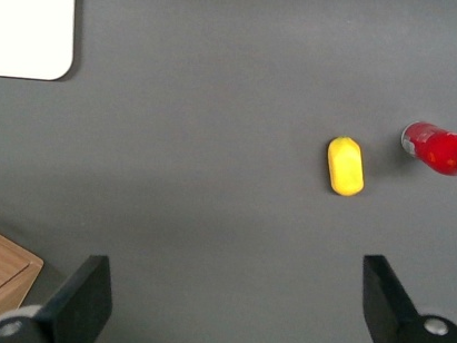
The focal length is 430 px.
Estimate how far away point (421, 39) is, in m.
0.591
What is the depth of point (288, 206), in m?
0.621
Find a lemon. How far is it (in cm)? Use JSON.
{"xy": [345, 166], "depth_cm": 56.6}
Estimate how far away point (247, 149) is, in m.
0.613
